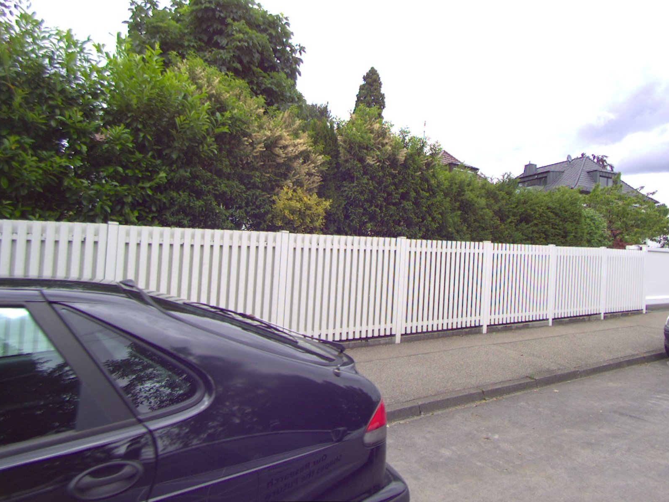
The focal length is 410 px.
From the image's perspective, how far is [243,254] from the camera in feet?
17.7

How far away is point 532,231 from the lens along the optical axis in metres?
9.68

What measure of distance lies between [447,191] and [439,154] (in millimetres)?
1187

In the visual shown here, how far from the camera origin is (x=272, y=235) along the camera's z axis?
5.61 metres

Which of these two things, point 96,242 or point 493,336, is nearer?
point 96,242

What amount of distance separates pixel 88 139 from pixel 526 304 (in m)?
8.29

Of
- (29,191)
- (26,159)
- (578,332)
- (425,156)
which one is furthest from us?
(578,332)

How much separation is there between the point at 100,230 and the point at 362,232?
4262 millimetres

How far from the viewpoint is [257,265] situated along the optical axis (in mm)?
5471

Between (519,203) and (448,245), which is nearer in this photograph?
(448,245)

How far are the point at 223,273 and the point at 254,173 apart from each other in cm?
141

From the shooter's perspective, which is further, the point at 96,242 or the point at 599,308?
the point at 599,308

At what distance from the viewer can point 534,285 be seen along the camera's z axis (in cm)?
884

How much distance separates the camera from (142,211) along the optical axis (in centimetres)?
497

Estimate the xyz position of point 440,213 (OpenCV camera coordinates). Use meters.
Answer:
(1.95, -0.67, 7.70)

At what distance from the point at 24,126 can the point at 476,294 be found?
24.0ft

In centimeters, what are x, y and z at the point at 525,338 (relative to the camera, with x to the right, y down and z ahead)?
(337, 148, 745)

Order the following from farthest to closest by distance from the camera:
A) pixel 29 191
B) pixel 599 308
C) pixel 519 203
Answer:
pixel 599 308, pixel 519 203, pixel 29 191

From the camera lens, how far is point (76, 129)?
14.5 ft

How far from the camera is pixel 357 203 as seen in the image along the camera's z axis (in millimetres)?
6812

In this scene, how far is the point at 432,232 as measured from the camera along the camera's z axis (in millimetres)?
7762

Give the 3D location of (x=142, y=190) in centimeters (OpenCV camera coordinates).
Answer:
(-228, -69, 478)

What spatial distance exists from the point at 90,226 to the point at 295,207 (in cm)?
261
